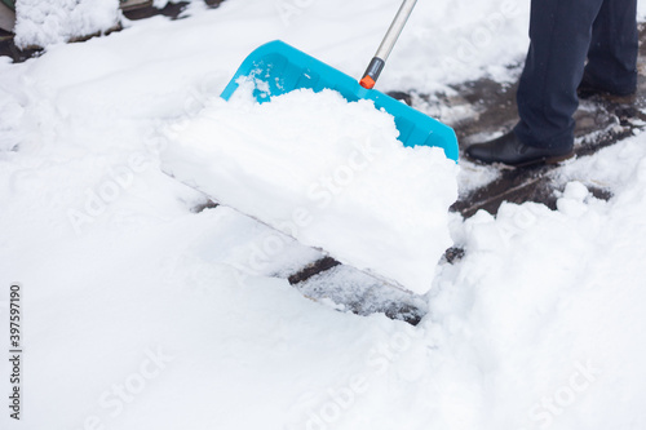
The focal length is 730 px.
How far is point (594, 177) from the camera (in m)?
1.84
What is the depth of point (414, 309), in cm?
161.5
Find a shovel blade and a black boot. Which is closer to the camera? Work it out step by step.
Shovel blade: pixel (322, 76), depth ≈ 152.6 cm
Black boot: pixel (516, 153), depth ≈ 187.5 cm
Comparison: 152.6 < 187.5
Closer to the camera: shovel blade
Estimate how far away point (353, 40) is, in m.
2.17
